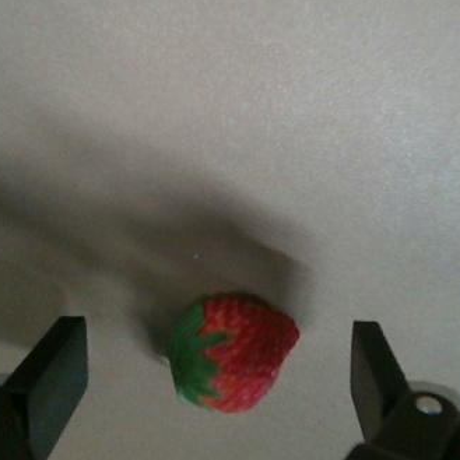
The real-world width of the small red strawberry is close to 33 mm.
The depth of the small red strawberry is 156 mm.
